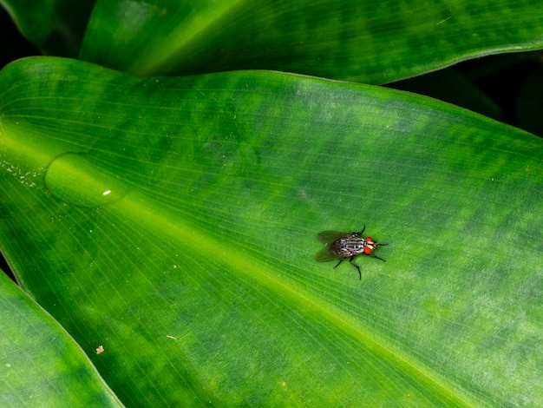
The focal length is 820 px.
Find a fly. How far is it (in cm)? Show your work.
Position in the image: (346, 246)
Endpoints: (317, 252), (388, 244)
Apparent size = sqrt((388 - 317)^2 + (252 - 244)^2) = 71 px
Physical size: about 1.1 cm
Distance from the camera = focal length * physical size / apparent size = 820 * 1.1 / 71 = 12.7 cm
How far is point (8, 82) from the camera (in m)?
0.15
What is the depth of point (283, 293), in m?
0.13
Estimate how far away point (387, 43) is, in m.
0.14
